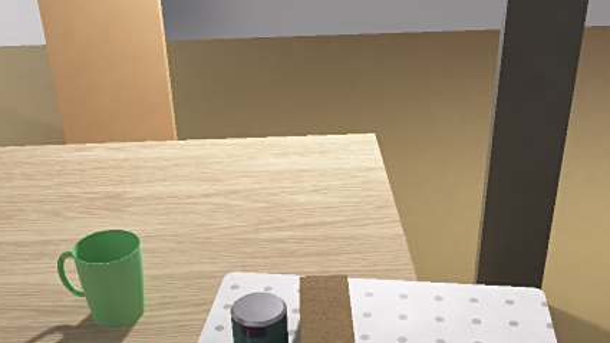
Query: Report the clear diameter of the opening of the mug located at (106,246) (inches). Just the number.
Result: 3.8
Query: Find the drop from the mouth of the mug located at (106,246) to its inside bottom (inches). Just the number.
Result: 4.6
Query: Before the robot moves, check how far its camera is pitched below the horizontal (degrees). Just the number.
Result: 26
